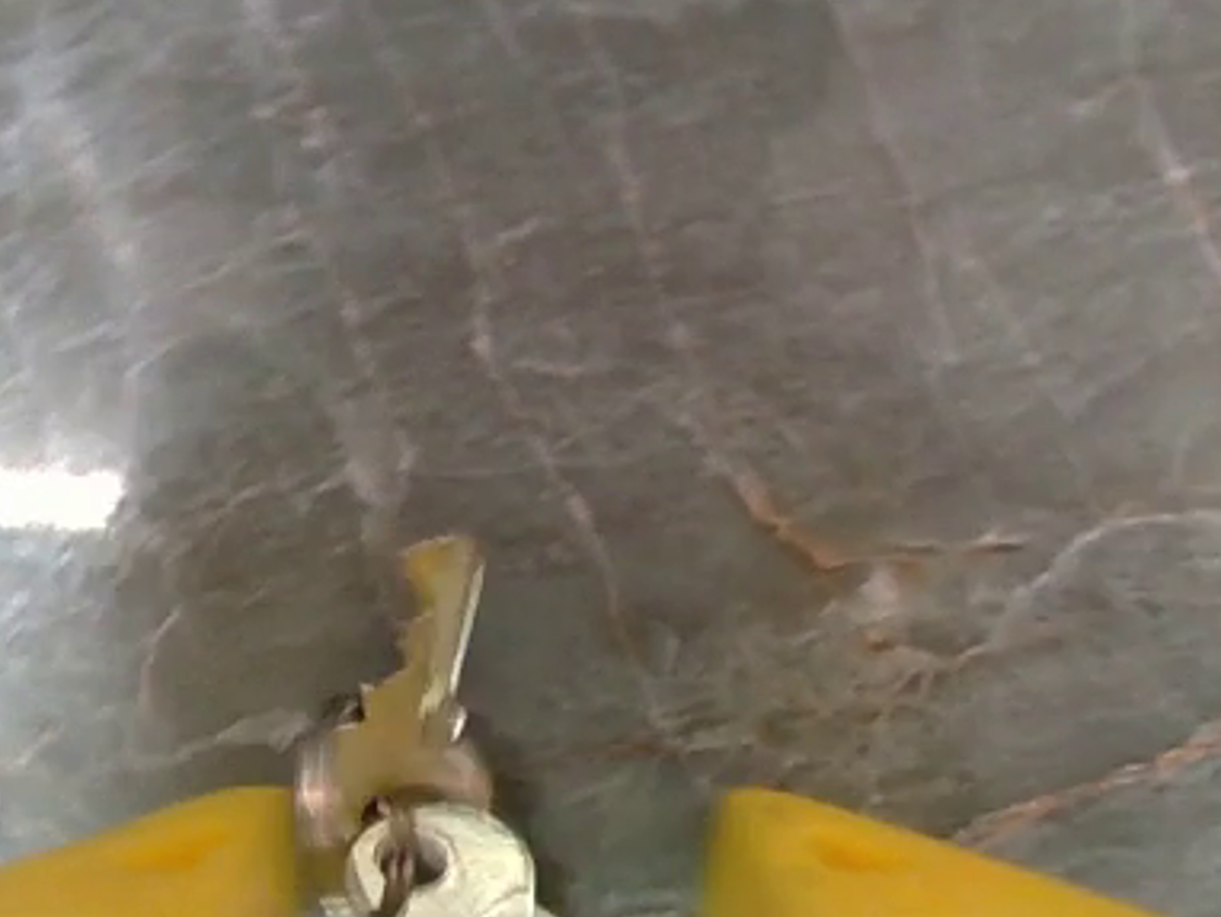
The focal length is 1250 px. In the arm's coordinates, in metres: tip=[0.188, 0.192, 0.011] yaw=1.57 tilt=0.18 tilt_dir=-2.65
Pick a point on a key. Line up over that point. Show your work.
Key: at (474, 905)
Going straight down, the gripper lands at: (516, 846)
Error right in the picture ~ -0.002 m
Error up in the picture ~ 0.002 m
Picture right, in the arm's axes = (cos(yaw), sin(yaw)) = (cos(1.57), sin(1.57)) = (0.001, 1.000)
Picture up, in the arm's axes = (-sin(yaw), cos(yaw)) = (-1.000, 0.001)
Move = error right * picture right + error up * picture up = -0.002 * (0.001, 1.000) + 0.002 * (-1.000, 0.001) = (-0.002, -0.002) m
New position = tip + move = (0.188, 0.192) + (-0.002, -0.002) = (0.186, 0.190) m
Length of the move = sqrt((-0.002)**2 + (-0.002)**2) = 0.003 m
Already lined up (within 0.02 m)? 0.003 < 0.02, so yes
